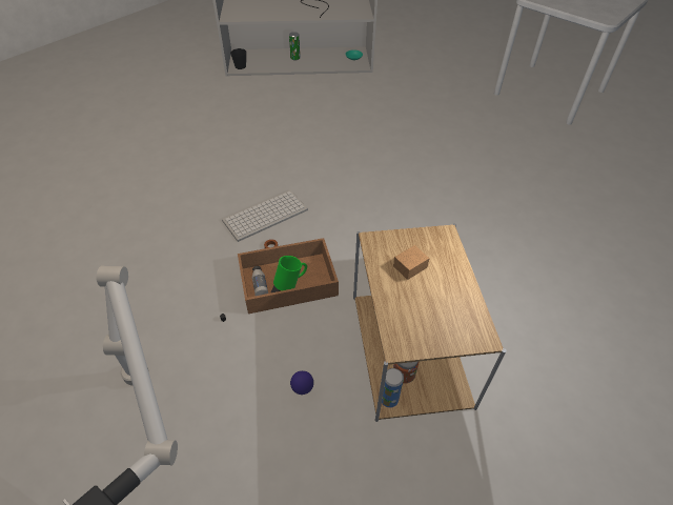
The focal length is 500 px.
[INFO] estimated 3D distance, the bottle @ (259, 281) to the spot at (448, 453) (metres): 0.8
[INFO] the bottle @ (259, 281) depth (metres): 1.6
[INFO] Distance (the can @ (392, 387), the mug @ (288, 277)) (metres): 0.5
